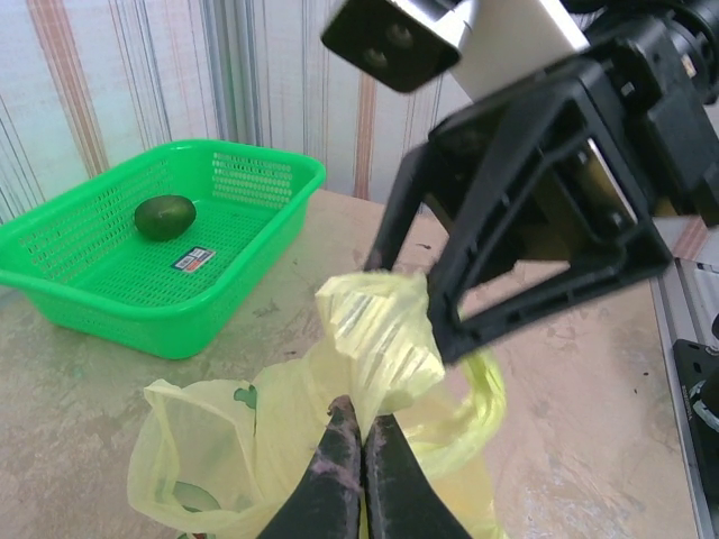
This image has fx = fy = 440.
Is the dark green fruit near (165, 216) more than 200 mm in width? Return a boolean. false
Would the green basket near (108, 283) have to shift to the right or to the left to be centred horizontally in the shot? right
